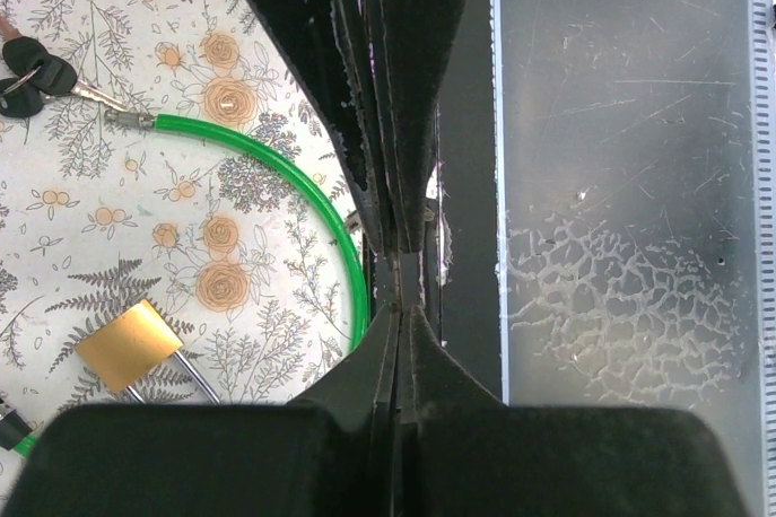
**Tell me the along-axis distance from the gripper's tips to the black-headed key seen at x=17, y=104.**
Still 21 cm.

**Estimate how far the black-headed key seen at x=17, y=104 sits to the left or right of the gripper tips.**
About 27 cm left, I think.

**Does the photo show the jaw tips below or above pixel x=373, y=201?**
The jaw tips appear below pixel x=373, y=201 in the photo.

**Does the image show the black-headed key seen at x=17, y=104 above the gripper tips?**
Yes.

